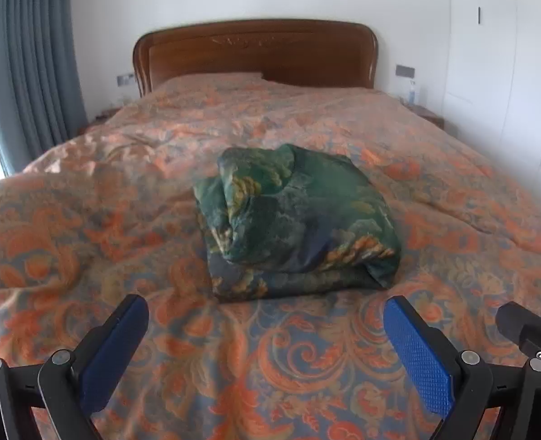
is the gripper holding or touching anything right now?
no, its jaws are open and empty.
Based on this photo, what's the distance between the surface at <108, 202> and the carved wooden headboard at <256, 49>? (in centimeters)
161.6 centimetres
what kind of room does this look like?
it looks like a bedroom.
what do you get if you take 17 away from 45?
28
From where the camera stands, is the carved wooden headboard at <256, 49> or the surface at <63, 165> closer?
the surface at <63, 165>
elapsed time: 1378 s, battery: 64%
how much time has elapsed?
1378 s
What is the depth value of the surface at <179, 307>? (in centimeters)
30.8 centimetres
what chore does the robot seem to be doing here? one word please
folding
